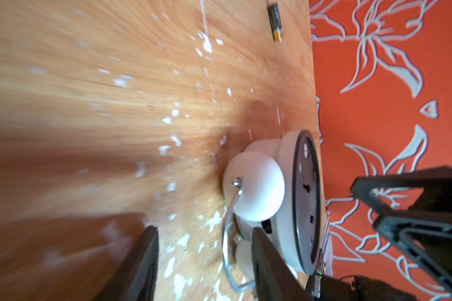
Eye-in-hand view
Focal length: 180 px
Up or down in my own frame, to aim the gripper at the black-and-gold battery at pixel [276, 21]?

up

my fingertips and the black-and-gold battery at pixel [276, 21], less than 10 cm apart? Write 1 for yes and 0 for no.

0

